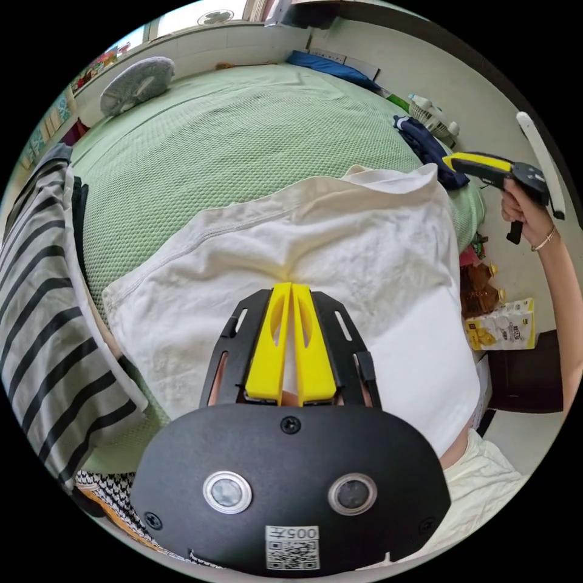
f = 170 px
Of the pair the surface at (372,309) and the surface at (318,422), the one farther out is the surface at (372,309).
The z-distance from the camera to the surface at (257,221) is 19.1 cm.
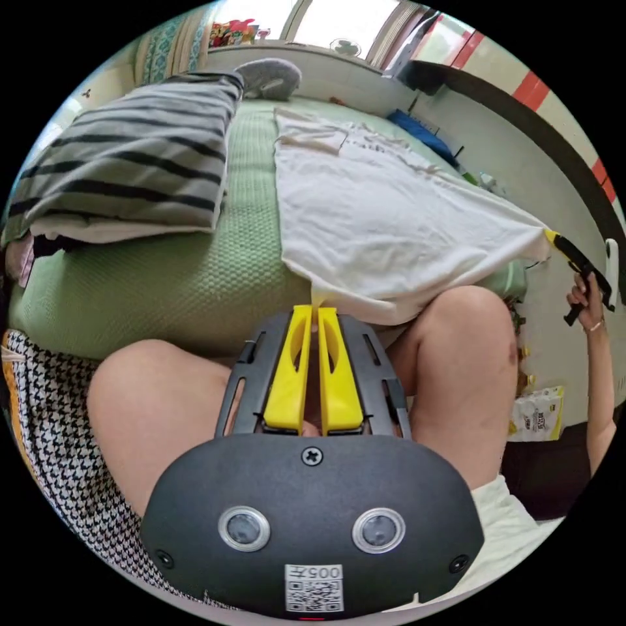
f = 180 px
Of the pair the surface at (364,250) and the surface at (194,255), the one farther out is the surface at (364,250).
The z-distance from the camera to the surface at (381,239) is 26.1 cm.
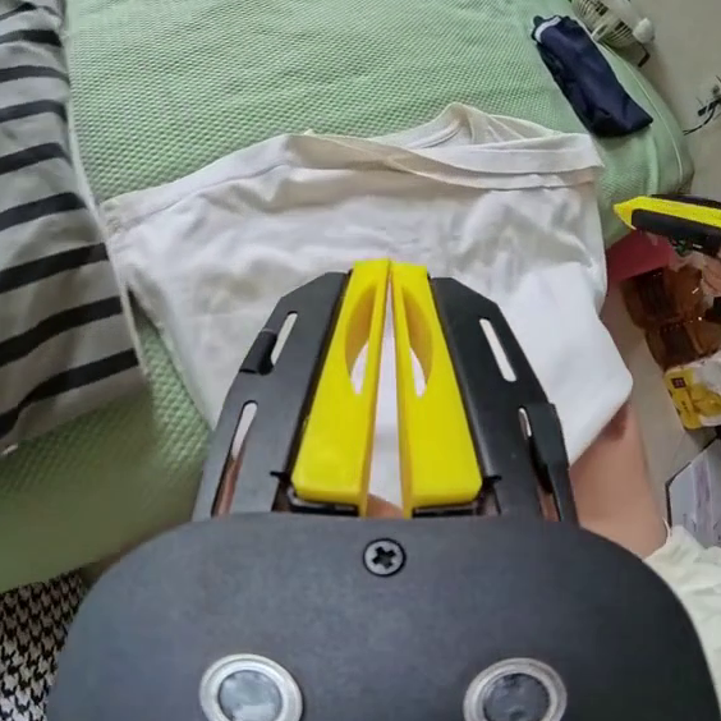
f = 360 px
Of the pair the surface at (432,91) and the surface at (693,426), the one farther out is the surface at (693,426).
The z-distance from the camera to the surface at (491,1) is 47.7 cm.
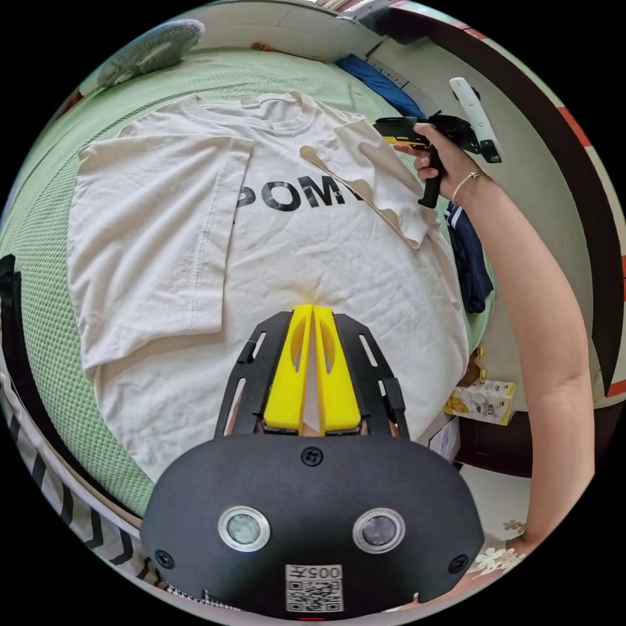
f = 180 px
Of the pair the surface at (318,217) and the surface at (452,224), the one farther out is the surface at (452,224).
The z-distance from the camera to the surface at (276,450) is 4.7 cm.
